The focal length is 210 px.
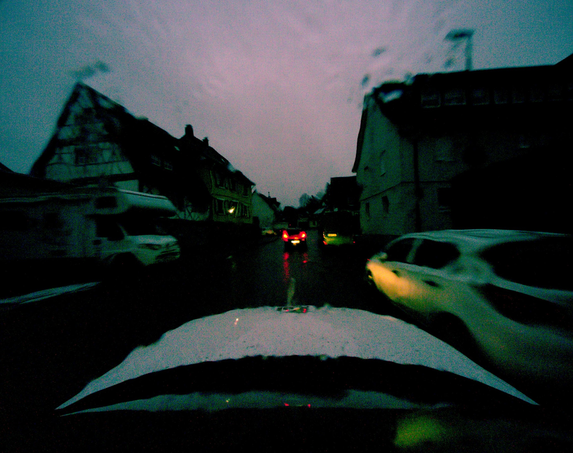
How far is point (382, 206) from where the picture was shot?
13.6m

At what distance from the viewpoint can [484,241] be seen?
2144mm

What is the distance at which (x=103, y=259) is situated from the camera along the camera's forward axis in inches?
276

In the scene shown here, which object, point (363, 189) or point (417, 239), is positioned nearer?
point (417, 239)

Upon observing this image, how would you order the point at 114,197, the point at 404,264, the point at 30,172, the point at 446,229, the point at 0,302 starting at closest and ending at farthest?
the point at 446,229 → the point at 404,264 → the point at 0,302 → the point at 114,197 → the point at 30,172

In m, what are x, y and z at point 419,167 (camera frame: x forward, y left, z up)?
(10.85, -6.51, 2.85)

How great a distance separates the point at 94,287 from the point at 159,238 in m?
2.40

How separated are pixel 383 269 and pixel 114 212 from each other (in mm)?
8041

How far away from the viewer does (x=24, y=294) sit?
540 centimetres

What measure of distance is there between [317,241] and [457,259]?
10753mm

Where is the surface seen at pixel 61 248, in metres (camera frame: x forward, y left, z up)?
(7.08, 7.56, -0.77)

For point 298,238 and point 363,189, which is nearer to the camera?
point 298,238

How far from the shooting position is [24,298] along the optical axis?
4.91m

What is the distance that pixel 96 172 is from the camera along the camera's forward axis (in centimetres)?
1346

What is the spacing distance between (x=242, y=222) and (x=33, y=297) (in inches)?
874

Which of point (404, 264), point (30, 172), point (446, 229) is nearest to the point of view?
point (446, 229)

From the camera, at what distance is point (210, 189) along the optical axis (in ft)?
66.8

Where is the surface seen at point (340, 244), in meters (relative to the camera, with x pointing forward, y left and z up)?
(12.82, -3.01, -1.13)

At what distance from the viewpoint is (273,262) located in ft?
30.7

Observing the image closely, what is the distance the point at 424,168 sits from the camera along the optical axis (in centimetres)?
1085

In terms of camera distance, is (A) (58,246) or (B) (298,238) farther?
(B) (298,238)

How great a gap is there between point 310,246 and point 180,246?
8931 millimetres

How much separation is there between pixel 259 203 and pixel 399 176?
38437 mm
